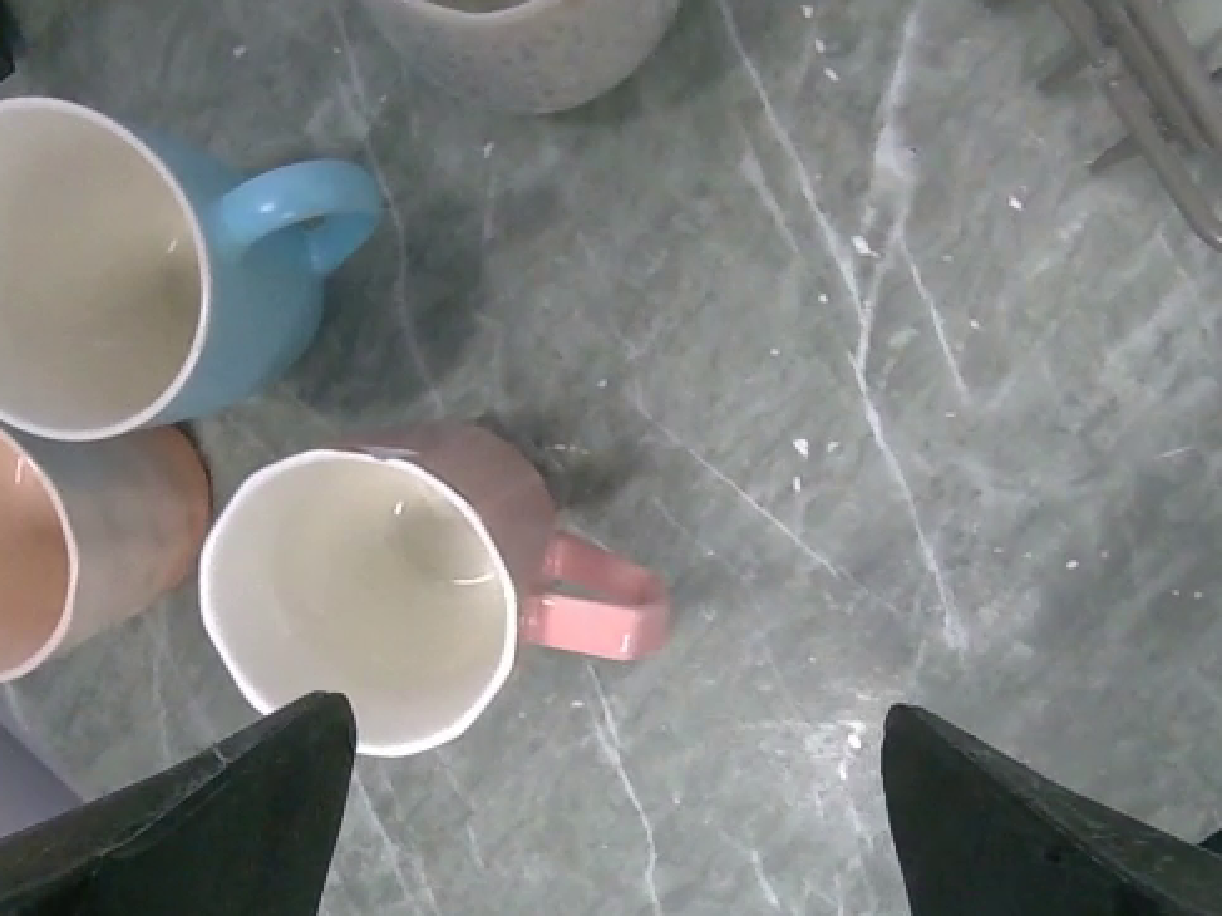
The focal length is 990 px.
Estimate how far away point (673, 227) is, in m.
0.32
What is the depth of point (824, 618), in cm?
35.3
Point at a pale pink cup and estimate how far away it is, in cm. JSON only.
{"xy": [382, 570], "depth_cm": 35.6}
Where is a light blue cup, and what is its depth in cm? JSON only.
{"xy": [109, 282], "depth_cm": 31.8}
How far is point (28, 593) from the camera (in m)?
0.34
